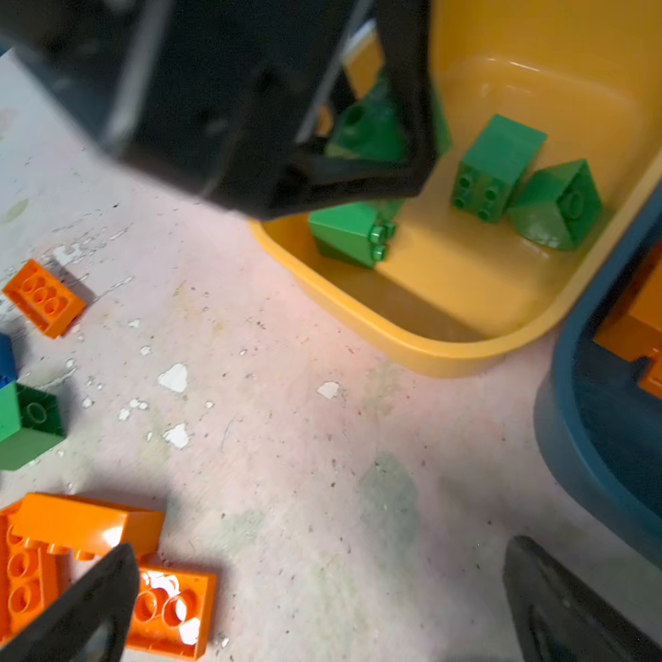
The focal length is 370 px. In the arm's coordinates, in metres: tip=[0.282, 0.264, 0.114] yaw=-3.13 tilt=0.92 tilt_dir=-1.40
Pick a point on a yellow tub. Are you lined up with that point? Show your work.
Yellow tub: pixel (610, 74)
Going straight down, the gripper lands at: (353, 546)
Error right in the picture ≈ 0.177 m
Error up in the picture ≈ 0.250 m
Picture right, in the arm's axes = (cos(yaw), sin(yaw)) = (cos(-3.13), sin(-3.13)) = (-1.000, -0.012)
Picture up, in the arm's axes = (-sin(yaw), cos(yaw)) = (0.012, -1.000)
Move = error right * picture right + error up * picture up = 0.177 * (-1.000, -0.012) + 0.250 * (0.012, -1.000) = (-0.174, -0.252) m
Target = tip + move = (0.282, 0.264) + (-0.174, -0.252) = (0.108, 0.012) m
Length of the move = sqrt((-0.174)^2 + (-0.252)^2) = 0.306 m
Lined up (within 0.02 m)? 0.306 >= 0.02, so no
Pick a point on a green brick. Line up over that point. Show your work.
Green brick: pixel (11, 426)
Going straight down, the gripper lands at: (353, 546)
Error right in the picture ≈ -0.189 m
Error up in the picture ≈ 0.057 m
Picture right, in the arm's axes = (cos(yaw), sin(yaw)) = (cos(-3.13), sin(-3.13)) = (-1.000, -0.012)
Picture up, in the arm's axes = (-sin(yaw), cos(yaw)) = (0.012, -1.000)
Move = error right * picture right + error up * picture up = -0.189 * (-1.000, -0.012) + 0.057 * (0.012, -1.000) = (0.190, -0.055) m
Target = tip + move = (0.282, 0.264) + (0.190, -0.055) = (0.472, 0.209) m
Length of the move = sqrt(0.190^2 + (-0.055)^2) = 0.198 m
Lined up before the move (within 0.02 m)? 0.198 >= 0.02, so no
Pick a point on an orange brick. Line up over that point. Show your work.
Orange brick: pixel (37, 293)
Going straight down, the gripper lands at: (353, 546)
Error right in the picture ≈ -0.225 m
Error up in the picture ≈ 0.156 m
Picture right, in the arm's axes = (cos(yaw), sin(yaw)) = (cos(-3.13), sin(-3.13)) = (-1.000, -0.012)
Picture up, in the arm's axes = (-sin(yaw), cos(yaw)) = (0.012, -1.000)
Move = error right * picture right + error up * picture up = -0.225 * (-1.000, -0.012) + 0.156 * (0.012, -1.000) = (0.227, -0.153) m
Target = tip + move = (0.282, 0.264) + (0.227, -0.153) = (0.509, 0.111) m
Length of the move = sqrt(0.227^2 + (-0.153)^2) = 0.274 m
Lined up before the move (within 0.02 m)? 0.274 >= 0.02, so no
